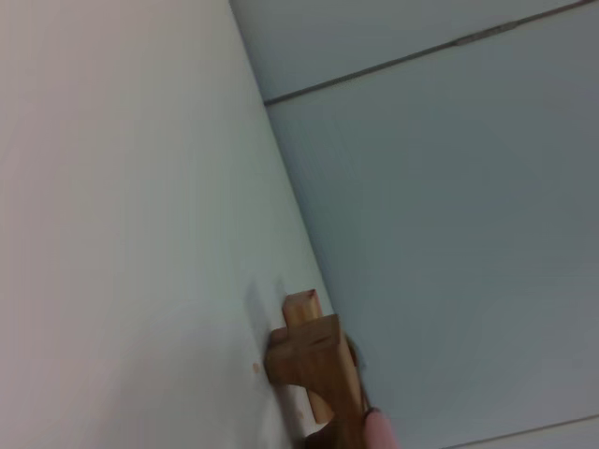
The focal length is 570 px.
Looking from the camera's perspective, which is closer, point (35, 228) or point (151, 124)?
point (35, 228)

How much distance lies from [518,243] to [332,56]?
0.765 feet

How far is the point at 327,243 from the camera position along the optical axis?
20.35 inches

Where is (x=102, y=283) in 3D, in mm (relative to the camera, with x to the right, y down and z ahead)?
(-36, 11, 109)

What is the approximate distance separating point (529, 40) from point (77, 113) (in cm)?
41.0

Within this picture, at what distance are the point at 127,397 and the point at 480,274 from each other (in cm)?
46.4

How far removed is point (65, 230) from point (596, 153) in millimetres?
478

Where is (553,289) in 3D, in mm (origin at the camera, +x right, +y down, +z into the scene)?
(239, 57, 528)

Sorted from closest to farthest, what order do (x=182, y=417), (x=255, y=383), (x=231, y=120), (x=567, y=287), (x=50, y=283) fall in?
(x=50, y=283) < (x=182, y=417) < (x=255, y=383) < (x=231, y=120) < (x=567, y=287)

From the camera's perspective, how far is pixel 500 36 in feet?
1.444

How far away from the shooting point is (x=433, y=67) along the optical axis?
450 mm

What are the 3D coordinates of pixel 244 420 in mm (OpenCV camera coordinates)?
(-14, 57, 169)

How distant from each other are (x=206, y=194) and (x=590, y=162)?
1.296 ft

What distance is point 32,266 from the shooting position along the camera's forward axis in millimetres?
89

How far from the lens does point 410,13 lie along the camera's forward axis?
0.434 metres

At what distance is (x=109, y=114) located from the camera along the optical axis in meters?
0.136

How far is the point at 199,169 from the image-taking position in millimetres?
202

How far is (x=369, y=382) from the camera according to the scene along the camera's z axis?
57.5 cm

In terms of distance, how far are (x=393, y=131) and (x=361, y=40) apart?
77 mm

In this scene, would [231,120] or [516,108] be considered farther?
[516,108]

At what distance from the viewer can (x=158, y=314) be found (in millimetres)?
130

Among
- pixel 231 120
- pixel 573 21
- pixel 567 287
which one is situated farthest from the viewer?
pixel 567 287
